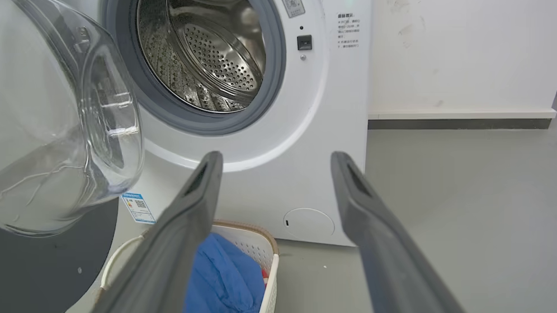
By my estimate, the point at column 421, row 163 is 0.901 metres from the camera.
A straight line from the point at column 359, row 189 to the point at column 350, row 300 would be 0.570 metres long.
Relative to the camera, the point at column 248, row 175 sits at a depth of 0.574 metres.
Between the point at column 551, row 219 and the point at column 258, row 295, the one lying at greater depth is the point at column 551, row 219.
The distance between the camera and the point at column 359, row 189 comes out to 0.092 metres.
distance from the point at column 248, row 175 to the point at column 258, row 295 is roughly 0.226 metres
In camera coordinates, the point at column 323, row 31 has a depth of 0.396 metres.
